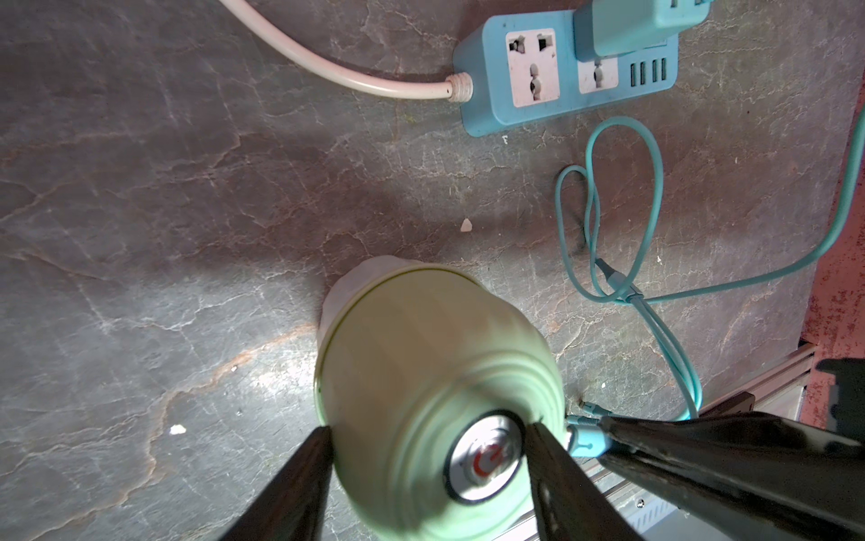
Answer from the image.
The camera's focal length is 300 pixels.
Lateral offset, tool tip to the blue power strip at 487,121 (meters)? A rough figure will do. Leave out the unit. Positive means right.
+0.03
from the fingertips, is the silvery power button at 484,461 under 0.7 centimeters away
no
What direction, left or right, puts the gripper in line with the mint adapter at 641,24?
right
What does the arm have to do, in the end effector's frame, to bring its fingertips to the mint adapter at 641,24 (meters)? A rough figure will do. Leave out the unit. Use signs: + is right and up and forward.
(+0.10, +0.12, +0.11)
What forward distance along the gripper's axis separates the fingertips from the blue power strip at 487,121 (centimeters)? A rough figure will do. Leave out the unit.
12
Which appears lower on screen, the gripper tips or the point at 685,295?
the gripper tips
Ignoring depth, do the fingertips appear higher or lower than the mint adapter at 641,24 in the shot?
lower
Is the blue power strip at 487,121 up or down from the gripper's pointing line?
up
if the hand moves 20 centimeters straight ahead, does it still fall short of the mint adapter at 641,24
no
